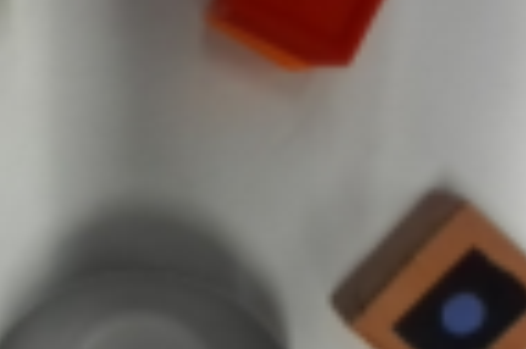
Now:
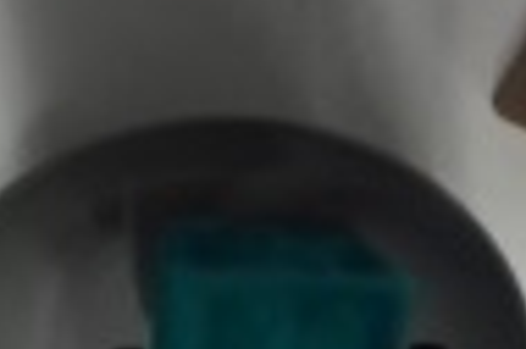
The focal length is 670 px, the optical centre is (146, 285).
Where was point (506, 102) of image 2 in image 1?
[335, 302]
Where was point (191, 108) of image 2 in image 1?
[171, 256]
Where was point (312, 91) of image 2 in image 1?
[237, 266]
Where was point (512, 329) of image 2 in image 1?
out of view
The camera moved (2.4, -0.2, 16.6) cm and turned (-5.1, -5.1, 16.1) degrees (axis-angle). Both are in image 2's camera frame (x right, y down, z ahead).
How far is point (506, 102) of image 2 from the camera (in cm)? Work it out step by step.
Same point in image 1: (335, 302)
Lens distortion: small
Corrected for the turn = (335, 302) rotated by (5.1, 5.1, -16.1) degrees = (390, 179)
Shift in x = 390 − 506 = -116 px
Pixels from centre = 390 − 146 = 244 px
Depth = (focal length × move right − pixels from centre × move ahead) / shift = (670 × 2.4 − 244 × 16.6) / (-116) = (1608 − 4050.4) / (-116) = -2442.4 / (-116) = 21.1 cm
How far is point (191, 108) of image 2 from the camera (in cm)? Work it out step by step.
Same point in image 1: (171, 256)
Lens distortion: small
Corrected for the turn = (171, 256) rotated by (5.1, 5.1, -16.1) degrees = (213, 182)
Shift in y = 182 − 108 = 74 px
Pixels from centre = 182 − 285 = -103 px
Depth = (focal length × move down − pixels from centre × move ahead) / shift = (670 × (-0.2) − (-103) × 16.6) / 74 = (-134 − (-1709.8)) / 74 = 1575.8 / 74 = 21.3 cm
